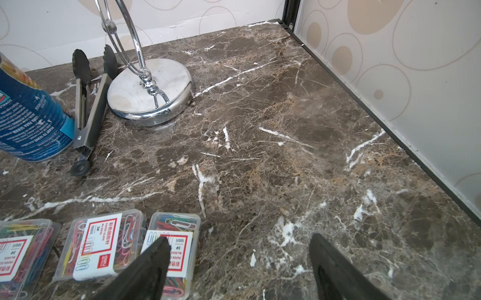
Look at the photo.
<question>How far ahead of the fingertips is the stand seen at x=150, y=88, measured along the gripper's pointing direction? Use a full sentence.</question>
<answer>Only counting the approach direction, the stand seen at x=150, y=88 is forward of the fingertip plane by 23.2 cm.</answer>
<question>Camera view: the stand seen at x=150, y=88 left or right of the gripper? Use a full sentence.</question>
<answer>Compared with the jaws, the stand seen at x=150, y=88 is off to the left.</answer>
